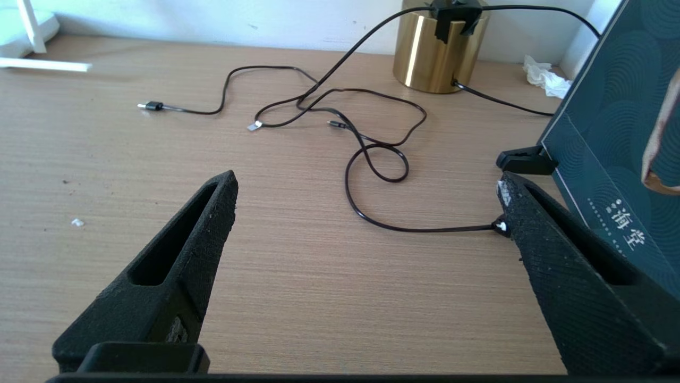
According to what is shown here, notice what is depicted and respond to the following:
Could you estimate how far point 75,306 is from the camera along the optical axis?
26.4 cm

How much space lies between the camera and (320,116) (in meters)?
0.449

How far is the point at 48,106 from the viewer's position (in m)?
0.436

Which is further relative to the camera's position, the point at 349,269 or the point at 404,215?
the point at 404,215

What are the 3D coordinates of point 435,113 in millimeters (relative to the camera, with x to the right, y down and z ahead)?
(126, -107, 466)

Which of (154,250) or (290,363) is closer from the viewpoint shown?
(154,250)

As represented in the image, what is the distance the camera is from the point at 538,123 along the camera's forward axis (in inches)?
18.22

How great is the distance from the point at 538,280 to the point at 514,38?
573 mm

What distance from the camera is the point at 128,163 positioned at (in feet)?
1.226

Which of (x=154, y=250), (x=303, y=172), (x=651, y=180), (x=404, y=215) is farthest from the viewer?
(x=303, y=172)

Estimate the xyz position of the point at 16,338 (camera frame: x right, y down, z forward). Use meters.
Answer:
(-0.240, 0.108, 0.247)

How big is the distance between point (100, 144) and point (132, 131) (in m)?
0.036

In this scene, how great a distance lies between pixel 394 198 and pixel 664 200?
21.5 centimetres

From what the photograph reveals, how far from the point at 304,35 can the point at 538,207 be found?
0.546 m

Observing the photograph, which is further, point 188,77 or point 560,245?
point 188,77

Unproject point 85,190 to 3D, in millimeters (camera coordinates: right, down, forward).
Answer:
(-264, 0, 345)

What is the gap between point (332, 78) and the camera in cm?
51.5

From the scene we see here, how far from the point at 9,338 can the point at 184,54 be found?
0.440 m

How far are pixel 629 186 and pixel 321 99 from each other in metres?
0.355

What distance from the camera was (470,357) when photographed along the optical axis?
254 millimetres

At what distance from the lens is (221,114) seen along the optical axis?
442mm

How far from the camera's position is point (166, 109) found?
443 millimetres

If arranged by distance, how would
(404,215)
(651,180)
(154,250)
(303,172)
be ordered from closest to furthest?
(154,250), (651,180), (404,215), (303,172)
